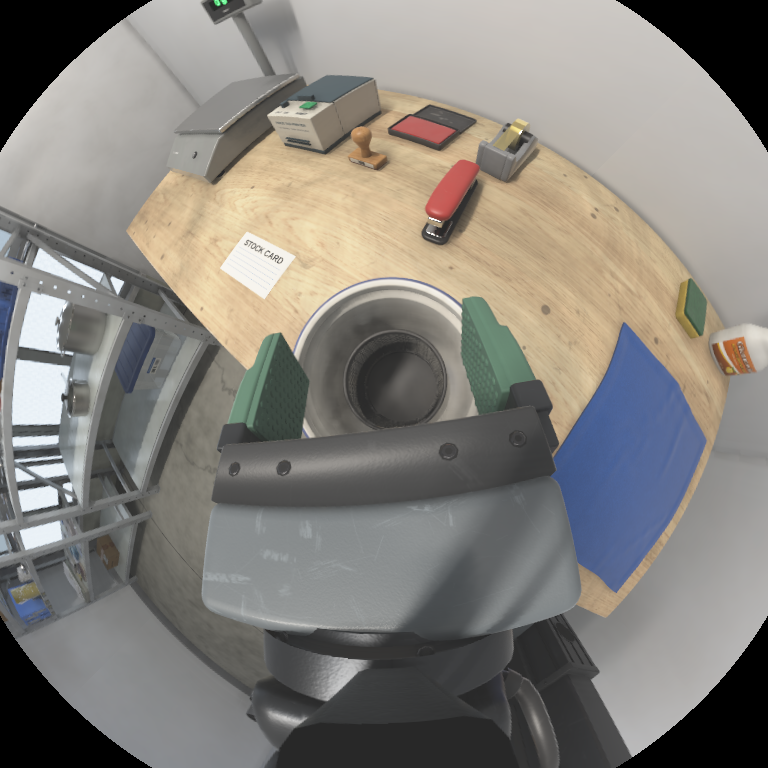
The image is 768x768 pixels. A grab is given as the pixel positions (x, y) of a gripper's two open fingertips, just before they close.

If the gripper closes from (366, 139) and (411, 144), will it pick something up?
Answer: No

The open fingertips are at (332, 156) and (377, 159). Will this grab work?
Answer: No

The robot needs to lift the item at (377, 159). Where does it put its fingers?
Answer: [[346, 143], [380, 145]]

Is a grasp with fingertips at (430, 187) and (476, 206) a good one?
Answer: Yes

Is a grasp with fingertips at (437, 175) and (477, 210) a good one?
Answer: Yes

